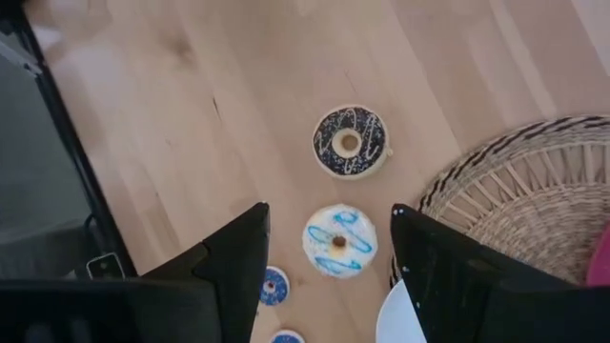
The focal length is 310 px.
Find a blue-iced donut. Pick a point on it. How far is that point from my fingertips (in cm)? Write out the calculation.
Where the fingertips would meet: pixel (335, 222), depth: about 10.9 cm
Blue-iced donut: pixel (276, 286), depth: about 37.7 cm
Forward = object depth - fingertip depth = 37.7 - 10.9 = 26.8 cm
Right of the fingertips: about -4.6 cm
Down from the fingertips: about 12.4 cm
Straight-line distance = sqrt(forward^2 + right^2 + down^2) = sqrt(26.8^2 + (-4.6)^2 + 12.4^2) = 29.9 cm
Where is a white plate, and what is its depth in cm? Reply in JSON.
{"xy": [398, 329], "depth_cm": 33.3}
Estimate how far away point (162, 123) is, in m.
0.421
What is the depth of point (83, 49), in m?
0.446
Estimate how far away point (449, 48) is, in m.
0.319
